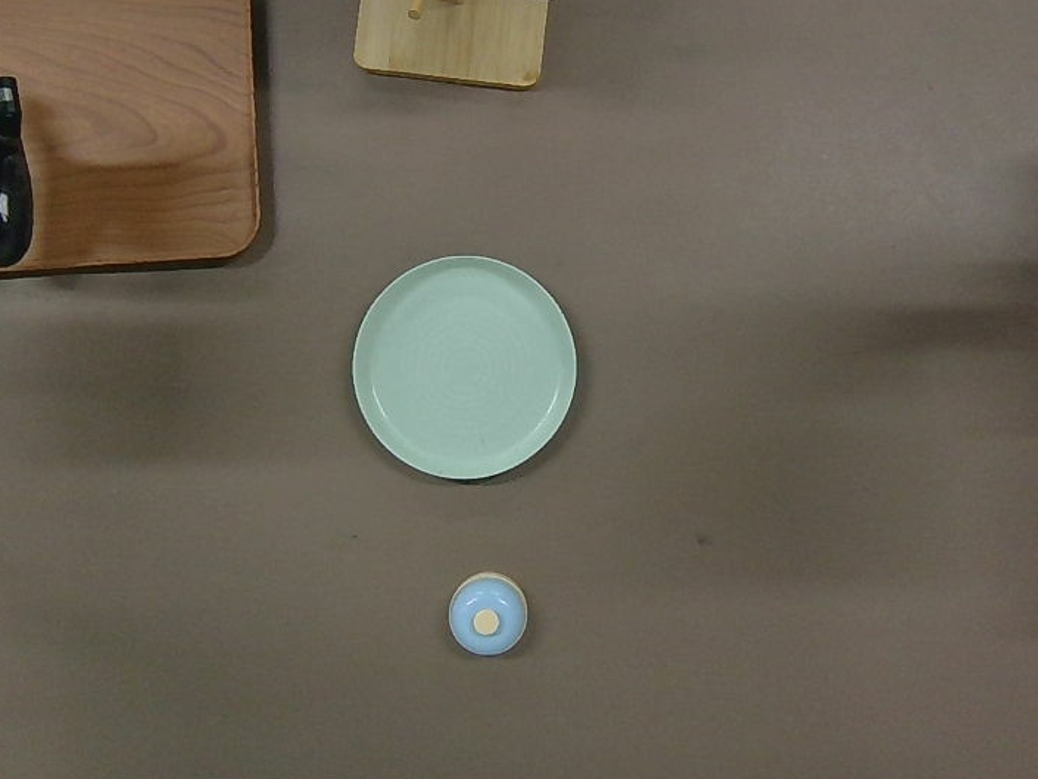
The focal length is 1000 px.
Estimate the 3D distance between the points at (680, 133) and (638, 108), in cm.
4.3
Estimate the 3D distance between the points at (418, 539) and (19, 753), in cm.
36.2
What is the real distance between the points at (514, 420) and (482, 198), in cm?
19.2
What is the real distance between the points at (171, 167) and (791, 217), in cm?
53.2
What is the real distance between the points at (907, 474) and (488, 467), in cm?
35.3
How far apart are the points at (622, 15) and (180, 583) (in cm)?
61.4
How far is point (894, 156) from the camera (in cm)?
87.2
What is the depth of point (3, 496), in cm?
83.6
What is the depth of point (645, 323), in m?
0.85
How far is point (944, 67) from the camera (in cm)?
87.6
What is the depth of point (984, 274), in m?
0.85
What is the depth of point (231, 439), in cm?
84.4
